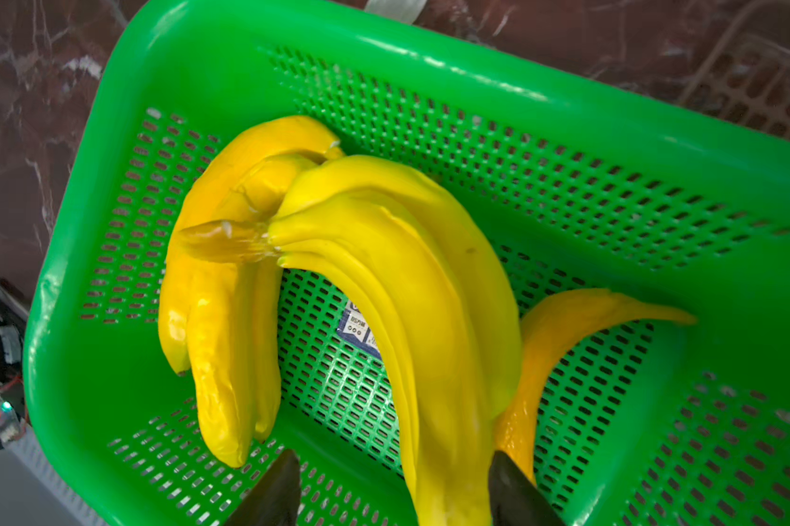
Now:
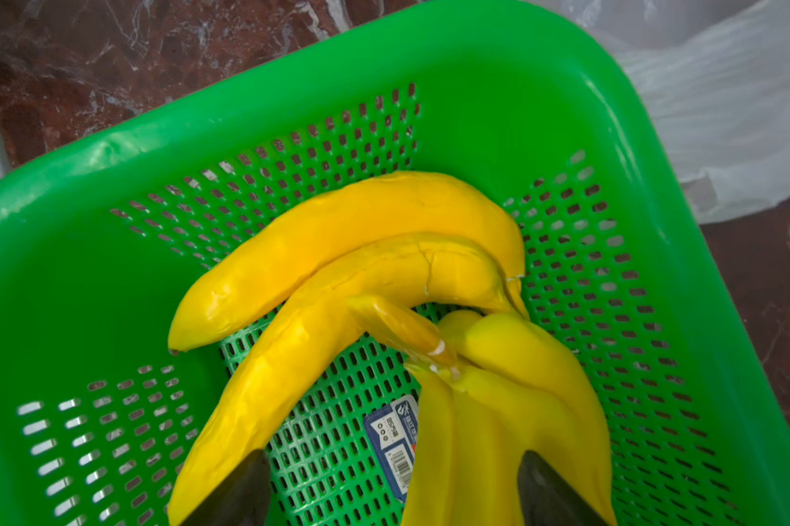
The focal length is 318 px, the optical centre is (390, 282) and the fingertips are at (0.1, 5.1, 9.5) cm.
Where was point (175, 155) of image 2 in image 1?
[76, 261]
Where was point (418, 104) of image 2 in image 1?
[172, 115]
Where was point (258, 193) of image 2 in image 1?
[155, 238]
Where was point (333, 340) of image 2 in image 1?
[221, 284]
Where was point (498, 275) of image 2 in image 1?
[304, 157]
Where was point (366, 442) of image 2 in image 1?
[350, 346]
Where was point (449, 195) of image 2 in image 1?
[243, 144]
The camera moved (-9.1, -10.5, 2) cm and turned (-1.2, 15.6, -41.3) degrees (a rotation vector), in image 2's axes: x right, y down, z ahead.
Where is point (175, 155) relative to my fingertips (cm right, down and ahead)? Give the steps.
In image 1: (76, 261)
Lens distortion: small
With the camera's turn undone = (76, 261) rotated by (1.2, -15.6, 41.3) degrees = (-10, -73)
Shift in y = -73 − 155 = -228 px
Pixels from centre = -73 − 282 = -355 px
Depth = (focal length × move down − pixels from centre × move ahead) / shift = (318 × (-10.5) − (-355) × 2) / (-228) = (-3339 − (-710)) / (-228) = -2629 / (-228) = 11.5 cm
Right of the camera ≈ -7.8 cm
Down from the camera ≈ -4.3 cm
Offset = (right, down, depth) − fingertips = (-7.8, -4.3, 11.5) − (0.1, 5.1, 9.5) = (-7.9, -9.4, 2.0) cm
Between the fingers? no
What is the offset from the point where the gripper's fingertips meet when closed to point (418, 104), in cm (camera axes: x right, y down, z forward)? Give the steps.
In image 1: (172, 115)
Lens distortion: small
With the camera's turn undone = (172, 115) rotated by (1.2, -15.6, 41.3) degrees = (242, -83)
Shift in y = -83 − 104 = -187 px
Pixels from centre = -83 − 282 = -365 px
Depth = (focal length × move down − pixels from centre × move ahead) / shift = (318 × (-10.5) − (-365) × 2) / (-187) = (-3339 − (-730)) / (-187) = -2609 / (-187) = 14.0 cm
Right of the camera ≈ 1.3 cm
Down from the camera ≈ -7.3 cm
Offset = (right, down, depth) − fingertips = (1.3, -7.3, 14.0) − (0.1, 5.1, 9.5) = (1.2, -12.4, 4.5) cm
Between the fingers? no
